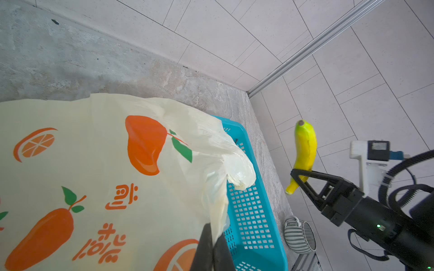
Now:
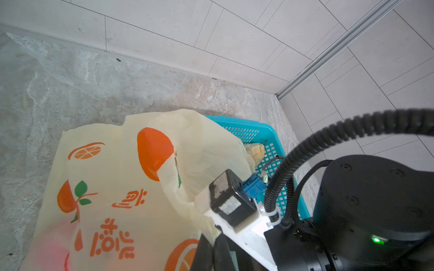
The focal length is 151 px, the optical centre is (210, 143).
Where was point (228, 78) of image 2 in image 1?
[200, 68]
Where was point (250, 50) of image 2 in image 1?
[225, 42]
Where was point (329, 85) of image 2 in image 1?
[295, 89]
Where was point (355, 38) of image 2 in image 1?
[319, 48]
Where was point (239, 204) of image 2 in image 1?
moved
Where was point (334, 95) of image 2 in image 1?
[298, 99]
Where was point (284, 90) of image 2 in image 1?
[254, 89]
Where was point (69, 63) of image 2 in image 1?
out of view
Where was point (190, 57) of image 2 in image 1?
[158, 38]
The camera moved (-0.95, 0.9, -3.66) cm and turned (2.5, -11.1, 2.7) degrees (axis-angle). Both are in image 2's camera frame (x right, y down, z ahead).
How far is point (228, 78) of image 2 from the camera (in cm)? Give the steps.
Match in image 1: (200, 68)
Lens distortion: small, but non-square pixels can throw off triangulation
Estimated depth ≈ 62.9 cm
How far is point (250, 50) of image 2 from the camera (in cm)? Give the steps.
Match in image 1: (225, 42)
Lens distortion: small, but non-square pixels can throw off triangulation
Estimated depth ≈ 54.7 cm
